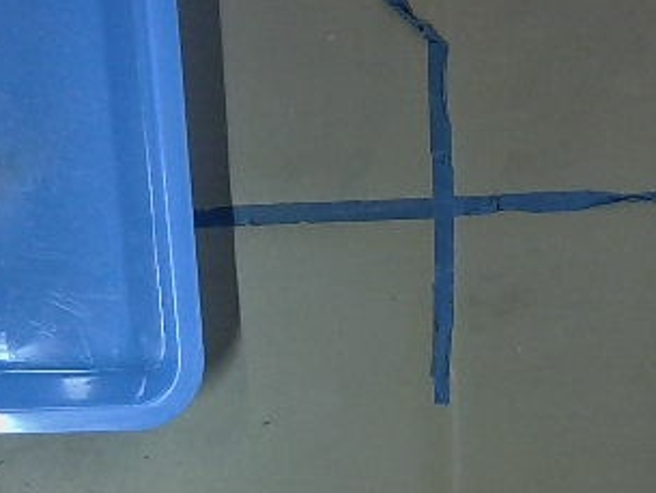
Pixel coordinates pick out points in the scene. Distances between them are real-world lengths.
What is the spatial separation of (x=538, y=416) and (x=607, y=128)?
0.149 metres

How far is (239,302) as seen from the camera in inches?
20.09

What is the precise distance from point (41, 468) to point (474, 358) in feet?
0.782

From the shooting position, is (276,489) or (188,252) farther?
(276,489)

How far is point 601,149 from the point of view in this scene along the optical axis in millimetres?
489

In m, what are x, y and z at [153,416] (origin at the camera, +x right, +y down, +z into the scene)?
(-0.086, 0.084, 0.488)

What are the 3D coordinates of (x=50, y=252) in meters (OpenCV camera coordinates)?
(-0.140, 0.003, 0.510)

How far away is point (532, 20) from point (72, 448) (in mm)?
320

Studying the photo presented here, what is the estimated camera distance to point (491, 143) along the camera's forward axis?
19.31 inches

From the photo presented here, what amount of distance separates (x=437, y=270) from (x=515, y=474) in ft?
0.387

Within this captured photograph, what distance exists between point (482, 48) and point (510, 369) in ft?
0.523

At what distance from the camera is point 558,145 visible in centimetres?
48.9

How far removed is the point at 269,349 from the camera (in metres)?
0.514

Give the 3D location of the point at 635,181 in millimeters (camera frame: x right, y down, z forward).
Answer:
(150, -31, 490)

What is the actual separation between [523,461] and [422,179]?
6.21 inches

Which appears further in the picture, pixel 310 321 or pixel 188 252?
pixel 310 321

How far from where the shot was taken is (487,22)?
1.579 ft

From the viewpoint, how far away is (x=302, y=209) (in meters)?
0.500

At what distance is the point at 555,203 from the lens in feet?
1.620

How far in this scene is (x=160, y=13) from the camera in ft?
1.496

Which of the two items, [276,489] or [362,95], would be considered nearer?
[362,95]
